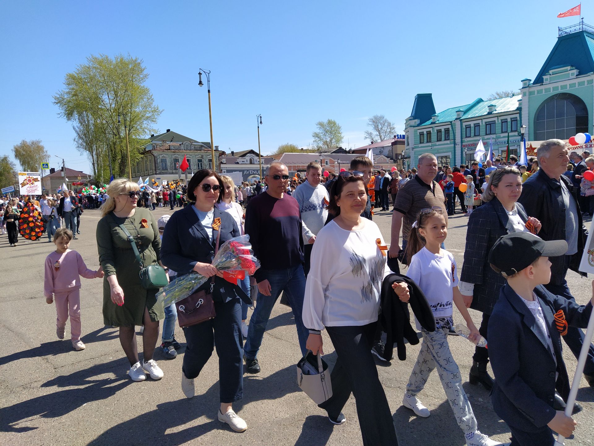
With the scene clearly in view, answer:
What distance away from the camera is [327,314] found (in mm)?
2541

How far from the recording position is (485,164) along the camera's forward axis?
58.4 ft

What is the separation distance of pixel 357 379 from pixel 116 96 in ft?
167

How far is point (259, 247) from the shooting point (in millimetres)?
3793

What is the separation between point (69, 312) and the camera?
16.7 ft

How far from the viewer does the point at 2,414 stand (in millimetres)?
3398

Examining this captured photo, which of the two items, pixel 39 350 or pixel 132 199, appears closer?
pixel 132 199

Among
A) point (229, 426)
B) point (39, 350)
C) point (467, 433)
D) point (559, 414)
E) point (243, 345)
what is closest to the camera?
point (559, 414)

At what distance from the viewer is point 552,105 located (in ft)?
139

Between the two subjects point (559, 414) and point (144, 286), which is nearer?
point (559, 414)

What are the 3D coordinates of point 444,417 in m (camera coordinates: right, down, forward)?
(1.14, 1.50, 2.99)

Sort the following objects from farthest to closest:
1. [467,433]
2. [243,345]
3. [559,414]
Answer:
[243,345]
[467,433]
[559,414]

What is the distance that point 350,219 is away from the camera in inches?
104

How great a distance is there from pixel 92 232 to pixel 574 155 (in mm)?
20865

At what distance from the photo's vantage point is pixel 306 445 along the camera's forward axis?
2.77 meters

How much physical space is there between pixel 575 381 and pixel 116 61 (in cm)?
5214

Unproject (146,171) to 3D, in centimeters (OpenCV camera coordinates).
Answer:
(-2926, -1010, 7569)

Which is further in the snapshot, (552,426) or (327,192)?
(327,192)

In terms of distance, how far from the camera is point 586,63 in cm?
3966

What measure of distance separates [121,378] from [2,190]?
43.7 metres

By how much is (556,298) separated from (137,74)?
2013 inches

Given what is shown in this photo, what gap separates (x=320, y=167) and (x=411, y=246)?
2368 millimetres

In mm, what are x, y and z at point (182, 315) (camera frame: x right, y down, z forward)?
(-880, 707, 2973)
